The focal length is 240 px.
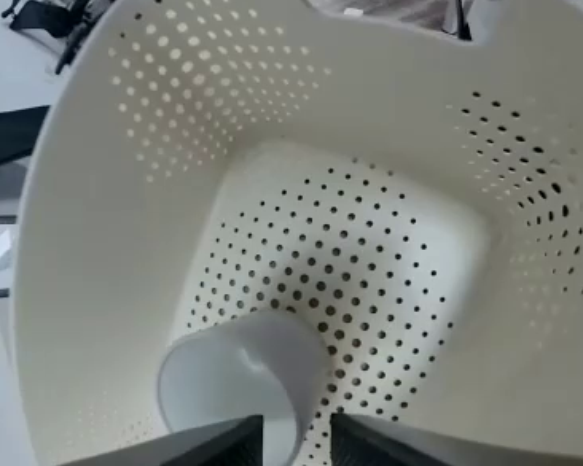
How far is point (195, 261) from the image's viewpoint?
0.246m

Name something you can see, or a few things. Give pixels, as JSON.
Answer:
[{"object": "cream basket", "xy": [574, 210]}, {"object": "white cup", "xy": [241, 380]}]

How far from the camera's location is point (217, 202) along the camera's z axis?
9.98 inches

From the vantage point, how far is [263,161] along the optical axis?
0.814 feet

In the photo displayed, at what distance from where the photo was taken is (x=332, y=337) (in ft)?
0.641
